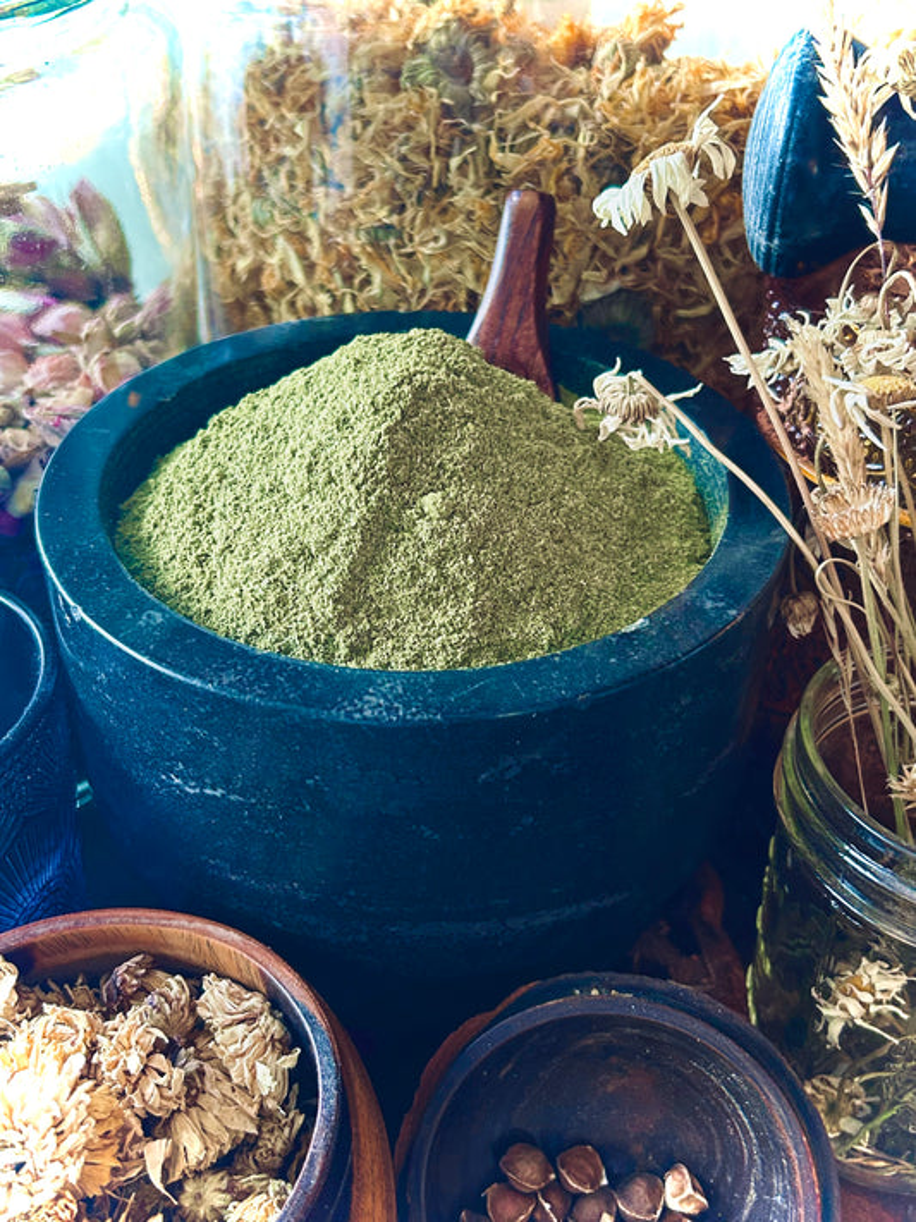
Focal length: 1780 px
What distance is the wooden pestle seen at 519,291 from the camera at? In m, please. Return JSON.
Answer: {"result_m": 0.418}
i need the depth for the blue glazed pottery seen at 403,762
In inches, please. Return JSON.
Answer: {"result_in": 13.1}
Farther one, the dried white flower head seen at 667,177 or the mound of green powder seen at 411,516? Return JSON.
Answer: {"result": "mound of green powder"}
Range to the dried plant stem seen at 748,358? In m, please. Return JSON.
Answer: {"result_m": 0.310}
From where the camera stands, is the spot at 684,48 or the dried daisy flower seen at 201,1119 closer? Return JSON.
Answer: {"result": "dried daisy flower seen at 201,1119"}
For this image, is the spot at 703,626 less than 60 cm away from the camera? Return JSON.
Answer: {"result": true}
